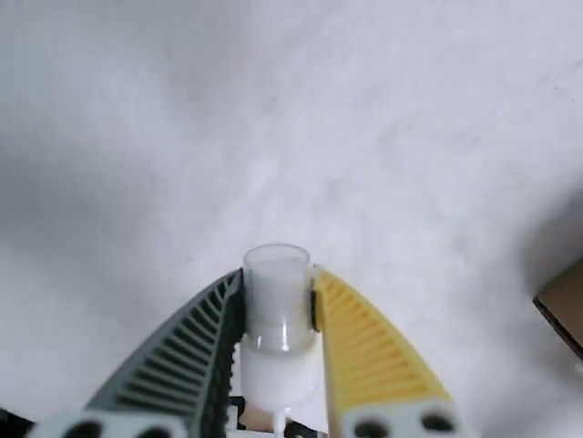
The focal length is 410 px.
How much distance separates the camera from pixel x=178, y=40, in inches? I'd estimate 6.5in.
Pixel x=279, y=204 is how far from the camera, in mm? Around 194mm.
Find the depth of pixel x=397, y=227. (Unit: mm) About 201mm.
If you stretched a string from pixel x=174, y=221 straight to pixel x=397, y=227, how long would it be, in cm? My estimate is 10.8cm.
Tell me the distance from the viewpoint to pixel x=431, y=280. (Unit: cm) Approximately 21.4cm.
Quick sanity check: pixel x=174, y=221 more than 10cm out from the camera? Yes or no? yes
